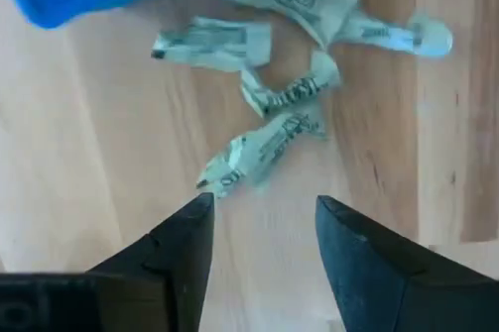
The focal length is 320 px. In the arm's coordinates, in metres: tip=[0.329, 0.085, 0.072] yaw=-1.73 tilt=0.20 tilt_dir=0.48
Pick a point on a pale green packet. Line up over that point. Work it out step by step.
Pale green packet: at (252, 154)
Going straight down, the gripper lands at: (274, 167)
Offset right in the picture ≈ -0.012 m
Offset up in the picture ≈ 0.009 m
Picture right, in the arm's axes = (cos(yaw), sin(yaw)) = (cos(-1.73), sin(-1.73)) = (-0.159, -0.987)
Picture up, in the arm's axes = (-sin(yaw), cos(yaw)) = (0.987, -0.159)
Move = offset right × picture right + offset up × picture up = -0.012 × (-0.159, -0.987) + 0.009 × (0.987, -0.159) = (0.011, 0.010) m
New position = tip + move = (0.329, 0.085) + (0.011, 0.010) = (0.340, 0.095) m
Distance to move = √(0.011² + 0.010²) = 0.015 m
Lined up already (within 0.02 m)? 0.015 < 0.02, so yes
